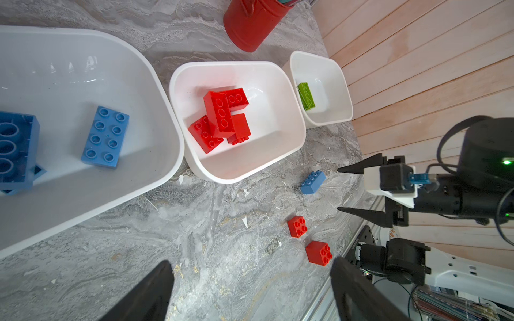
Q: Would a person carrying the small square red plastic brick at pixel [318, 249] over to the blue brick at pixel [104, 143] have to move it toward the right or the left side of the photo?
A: left
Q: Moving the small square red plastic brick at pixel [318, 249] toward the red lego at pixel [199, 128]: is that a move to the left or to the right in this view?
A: left
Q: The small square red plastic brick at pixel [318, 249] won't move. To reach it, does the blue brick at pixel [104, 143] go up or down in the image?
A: down
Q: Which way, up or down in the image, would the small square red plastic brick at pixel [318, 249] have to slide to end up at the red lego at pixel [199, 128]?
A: up
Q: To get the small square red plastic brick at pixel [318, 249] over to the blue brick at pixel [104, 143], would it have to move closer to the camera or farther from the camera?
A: closer
